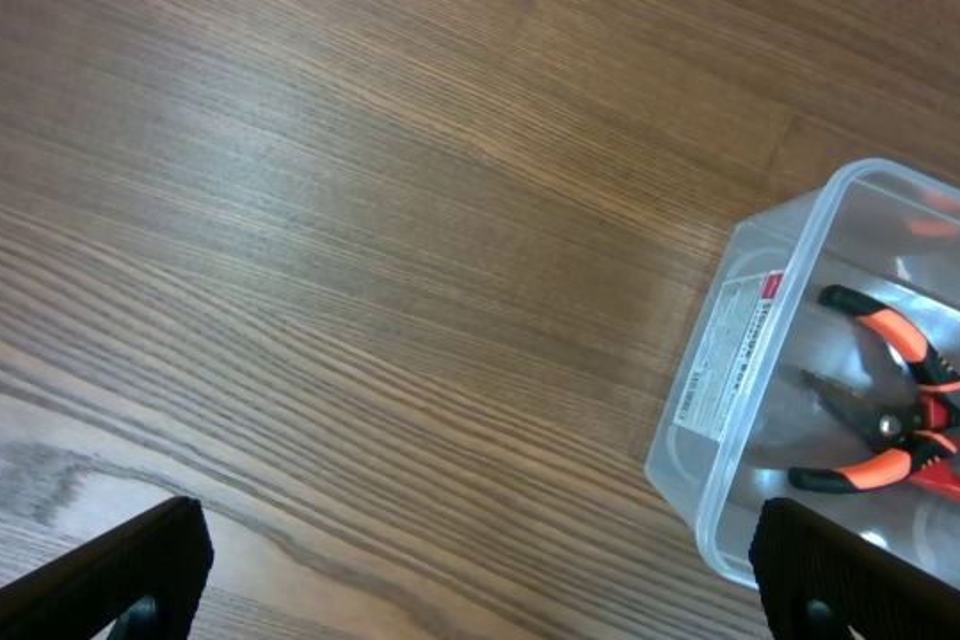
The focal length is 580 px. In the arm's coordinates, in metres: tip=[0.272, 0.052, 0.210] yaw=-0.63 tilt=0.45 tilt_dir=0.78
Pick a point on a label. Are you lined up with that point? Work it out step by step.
Label: at (736, 326)
Going straight down, the gripper lands at: (452, 378)
Offset right in the picture ≈ 0.130 m
Offset up in the picture ≈ 0.030 m
Picture right, in the arm's axes = (cos(yaw), sin(yaw)) = (cos(-0.63), sin(-0.63)) = (0.808, -0.589)
Picture up, in the arm's axes = (-sin(yaw), cos(yaw)) = (0.589, 0.808)
Move = offset right × picture right + offset up × picture up = 0.130 × (0.808, -0.589) + 0.030 × (0.589, 0.808) = (0.123, -0.052) m
Goal = tip + move = (0.272, 0.052) + (0.123, -0.052) = (0.395, 0.000) m
Distance to move = √(0.123² + (-0.052)²) = 0.134 m
Lined up (within 0.02 m)? 0.134 ≥ 0.02, so no
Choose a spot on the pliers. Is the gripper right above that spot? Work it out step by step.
Pliers: at (918, 432)
Going straight down, the gripper lands at: (452, 378)
Offset right in the picture ≈ 0.261 m
Offset up in the picture ≈ -0.030 m
Picture right, in the arm's axes = (cos(yaw), sin(yaw)) = (cos(-0.63), sin(-0.63)) = (0.808, -0.589)
Picture up, in the arm's axes = (-sin(yaw), cos(yaw)) = (0.589, 0.808)
Move = offset right × picture right + offset up × picture up = 0.261 × (0.808, -0.589) + (-0.030) × (0.589, 0.808) = (0.193, -0.178) m
Goal = tip + move = (0.272, 0.052) + (0.193, -0.178) = (0.465, -0.126) m
Distance to move = √(0.193² + (-0.178)²) = 0.263 m
Lined up (within 0.02 m)? 0.263 ≥ 0.02, so no
